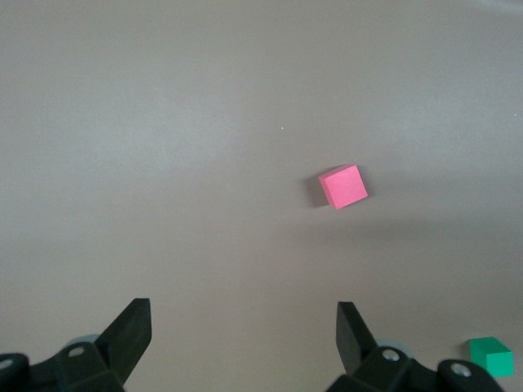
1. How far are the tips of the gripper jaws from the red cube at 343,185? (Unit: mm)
418 mm
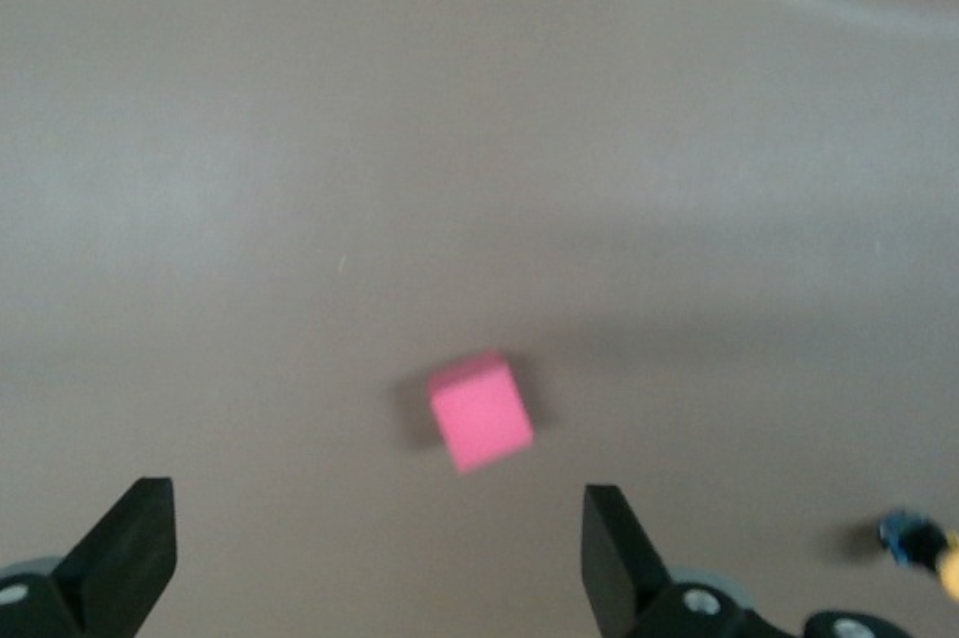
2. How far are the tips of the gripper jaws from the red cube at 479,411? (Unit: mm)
343 mm
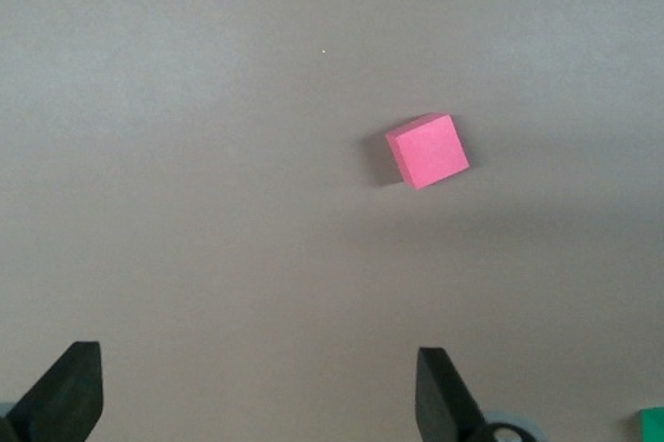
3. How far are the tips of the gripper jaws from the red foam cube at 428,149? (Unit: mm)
415 mm
